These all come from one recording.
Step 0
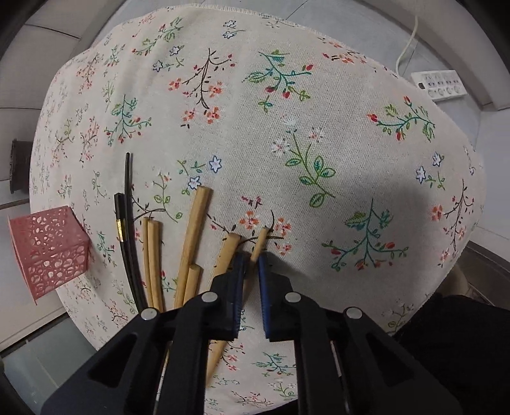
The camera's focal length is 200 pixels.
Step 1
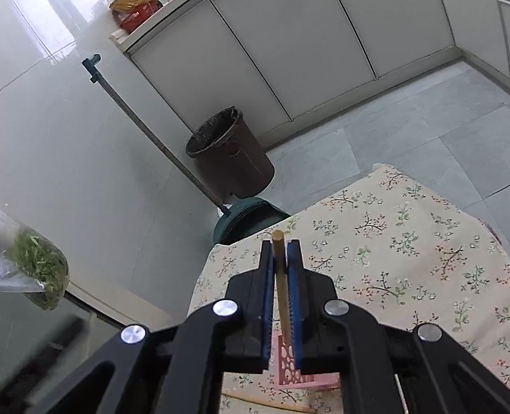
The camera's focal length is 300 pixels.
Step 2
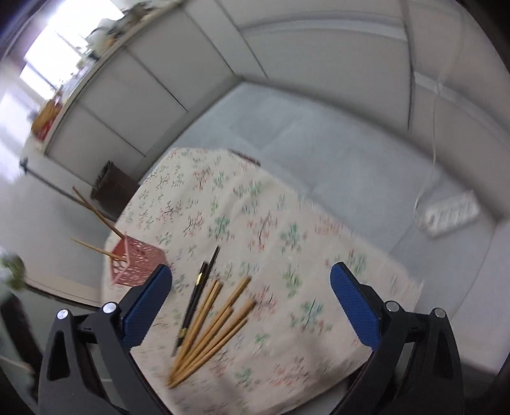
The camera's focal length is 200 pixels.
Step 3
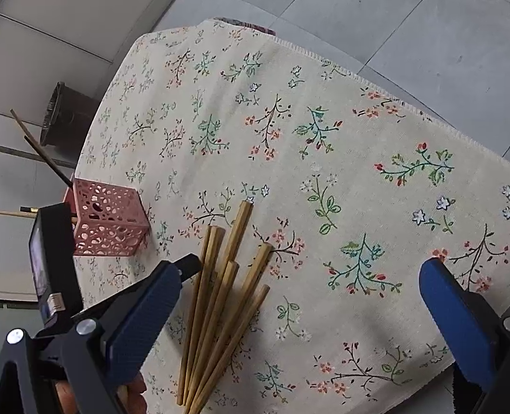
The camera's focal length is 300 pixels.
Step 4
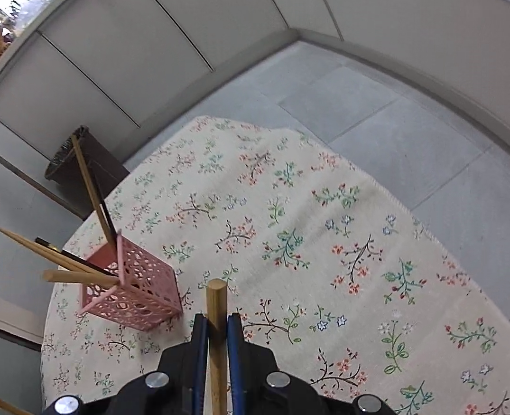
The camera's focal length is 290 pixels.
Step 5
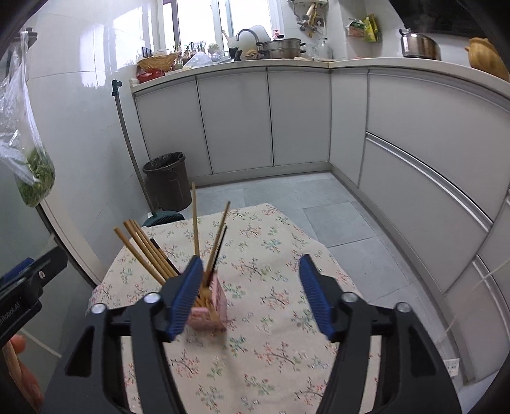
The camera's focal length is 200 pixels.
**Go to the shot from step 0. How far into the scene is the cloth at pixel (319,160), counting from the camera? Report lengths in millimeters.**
101 mm

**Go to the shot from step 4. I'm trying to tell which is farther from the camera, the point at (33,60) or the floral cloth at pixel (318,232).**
The point at (33,60)

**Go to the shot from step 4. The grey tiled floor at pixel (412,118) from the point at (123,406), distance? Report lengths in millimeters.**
824 mm

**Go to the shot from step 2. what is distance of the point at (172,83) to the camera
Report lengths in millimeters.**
931 mm

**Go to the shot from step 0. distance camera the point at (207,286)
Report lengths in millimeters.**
134 mm

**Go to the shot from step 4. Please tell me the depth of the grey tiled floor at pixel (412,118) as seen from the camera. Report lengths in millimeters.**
674 mm

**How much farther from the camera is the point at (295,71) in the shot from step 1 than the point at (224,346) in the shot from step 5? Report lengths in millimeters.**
780 mm

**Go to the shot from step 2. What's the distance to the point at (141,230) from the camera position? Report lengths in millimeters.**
448 mm

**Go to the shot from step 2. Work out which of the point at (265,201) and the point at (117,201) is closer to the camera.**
The point at (265,201)

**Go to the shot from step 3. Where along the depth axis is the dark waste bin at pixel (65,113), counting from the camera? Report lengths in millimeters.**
897 mm

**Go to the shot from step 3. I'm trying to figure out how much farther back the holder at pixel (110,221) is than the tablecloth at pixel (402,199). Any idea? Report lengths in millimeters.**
145 mm

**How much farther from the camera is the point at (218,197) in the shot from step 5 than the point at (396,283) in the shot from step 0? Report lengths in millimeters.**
1099 mm

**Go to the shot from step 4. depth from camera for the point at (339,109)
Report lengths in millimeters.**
813 mm

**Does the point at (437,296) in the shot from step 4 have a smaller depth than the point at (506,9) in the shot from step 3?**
Yep

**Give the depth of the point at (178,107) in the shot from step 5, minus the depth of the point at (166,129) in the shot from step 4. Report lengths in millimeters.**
-257 mm

